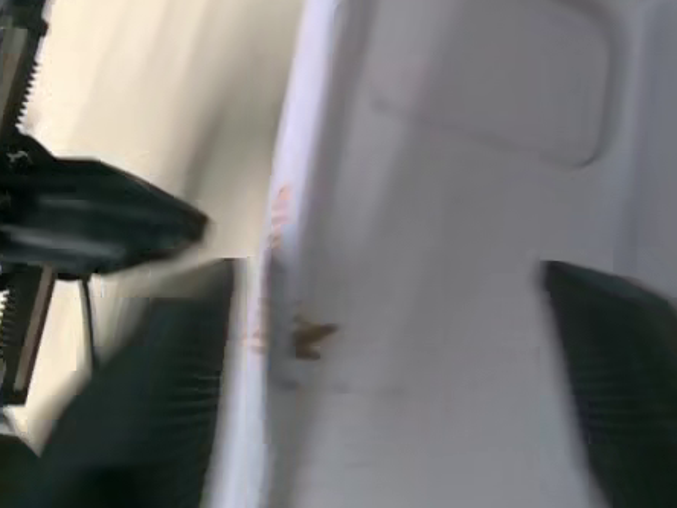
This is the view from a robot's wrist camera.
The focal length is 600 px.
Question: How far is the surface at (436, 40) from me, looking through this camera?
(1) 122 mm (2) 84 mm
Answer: (1) 122 mm

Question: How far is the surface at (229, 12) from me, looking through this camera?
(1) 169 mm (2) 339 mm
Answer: (2) 339 mm

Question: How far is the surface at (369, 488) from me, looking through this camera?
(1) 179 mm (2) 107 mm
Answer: (2) 107 mm

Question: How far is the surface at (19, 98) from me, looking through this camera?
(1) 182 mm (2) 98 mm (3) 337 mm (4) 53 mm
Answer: (1) 182 mm

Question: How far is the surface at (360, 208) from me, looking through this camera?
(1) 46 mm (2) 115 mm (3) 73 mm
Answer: (2) 115 mm

